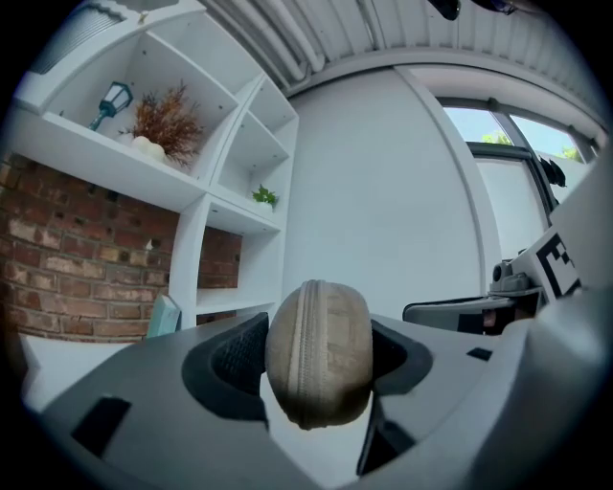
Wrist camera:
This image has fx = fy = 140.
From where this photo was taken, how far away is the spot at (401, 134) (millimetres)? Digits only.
559
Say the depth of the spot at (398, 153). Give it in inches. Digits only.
21.8
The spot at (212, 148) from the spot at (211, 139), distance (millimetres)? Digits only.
81
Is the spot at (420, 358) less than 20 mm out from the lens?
no
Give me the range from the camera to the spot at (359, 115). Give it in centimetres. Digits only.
70.0
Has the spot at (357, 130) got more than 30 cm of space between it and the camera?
yes
